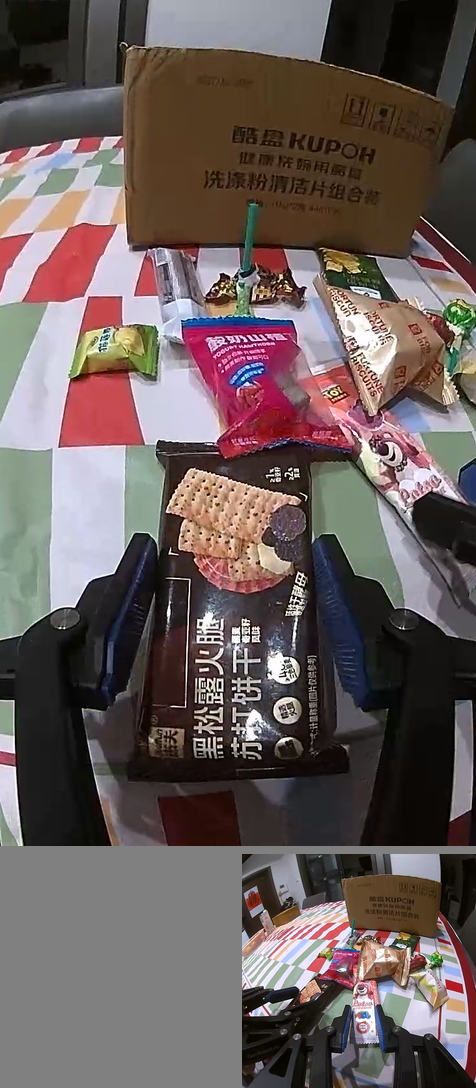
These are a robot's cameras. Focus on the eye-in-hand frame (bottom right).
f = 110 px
Measured from the camera, the pink bear wafer stick seen at column 365, row 1012 is 121 mm away.
The straight-line distance between pixel column 308, row 891 and the dark green chip pack seen at column 404, row 940 is 2208 mm.
Between the dark green chip pack seen at column 404, row 940 and the green foil candy seen at column 436, row 960, the object deeper in the scene is the dark green chip pack.
The distance between the camera and the gold biscuit bag seen at column 379, row 964 comes out to 143 mm.
Seen from the camera, pixel column 308, row 891 lies at a depth of 1530 mm.
The real-world distance between the green foil candy seen at column 436, row 960 and the gold biscuit bag seen at column 379, row 964 is approximately 110 mm.
In camera coordinates, pixel column 367, row 892 has a depth of 209 mm.
The distance from the camera to pixel column 436, row 913 is 178 mm.
